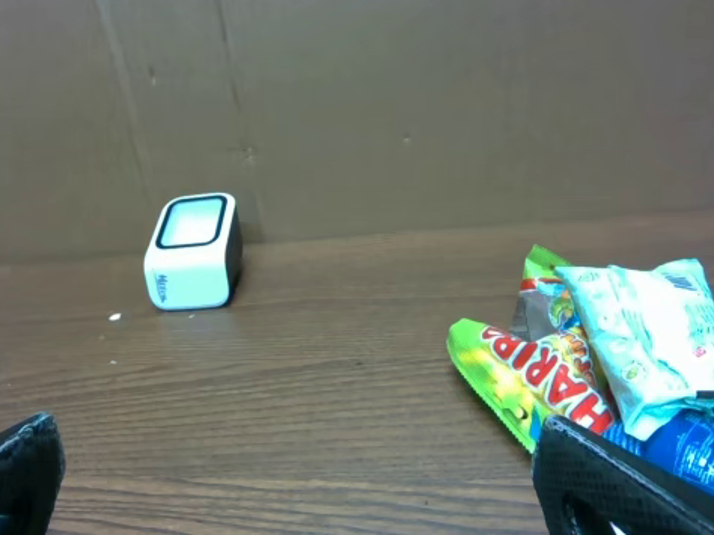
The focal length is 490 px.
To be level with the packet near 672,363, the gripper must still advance 0.129 m.
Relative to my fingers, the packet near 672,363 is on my right.
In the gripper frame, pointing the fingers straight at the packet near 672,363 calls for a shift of 0.188 m right and 0.076 m down.
